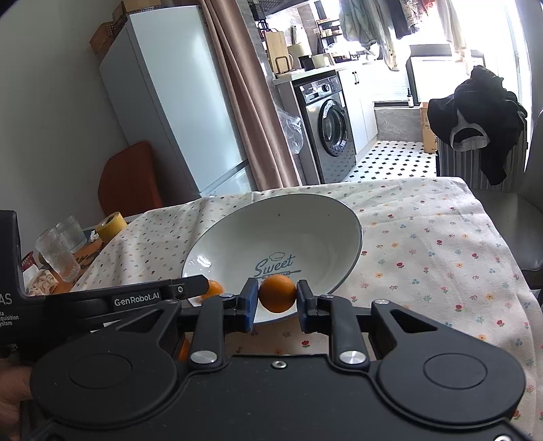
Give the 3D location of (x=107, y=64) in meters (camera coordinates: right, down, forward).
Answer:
(-0.854, -0.790, 0.850)

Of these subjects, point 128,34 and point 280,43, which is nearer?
point 128,34

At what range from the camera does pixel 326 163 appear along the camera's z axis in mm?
1718

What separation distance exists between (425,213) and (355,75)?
2.177 meters

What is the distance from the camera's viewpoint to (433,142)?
1847 mm

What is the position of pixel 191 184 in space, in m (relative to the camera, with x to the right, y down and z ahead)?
(-0.365, -0.163, 1.009)

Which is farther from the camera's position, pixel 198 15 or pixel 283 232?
pixel 198 15

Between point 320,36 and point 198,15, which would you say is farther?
point 320,36

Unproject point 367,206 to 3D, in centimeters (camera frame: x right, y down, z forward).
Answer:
(12.3, -2.4, 33.7)

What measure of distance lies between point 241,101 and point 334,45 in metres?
1.812

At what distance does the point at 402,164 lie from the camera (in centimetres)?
190.9

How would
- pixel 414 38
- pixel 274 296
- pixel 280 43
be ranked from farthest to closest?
pixel 414 38, pixel 280 43, pixel 274 296

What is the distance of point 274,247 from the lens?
1.025 feet

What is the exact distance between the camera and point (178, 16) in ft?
2.455

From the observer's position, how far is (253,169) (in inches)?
47.69

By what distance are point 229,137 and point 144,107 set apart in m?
0.423

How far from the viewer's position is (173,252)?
386 mm

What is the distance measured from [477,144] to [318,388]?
1.056 m

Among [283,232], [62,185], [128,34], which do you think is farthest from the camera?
[62,185]

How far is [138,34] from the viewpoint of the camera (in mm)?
653

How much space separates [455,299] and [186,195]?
1.074 meters

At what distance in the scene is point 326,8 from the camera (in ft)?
6.312

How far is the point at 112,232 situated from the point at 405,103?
8.685 ft
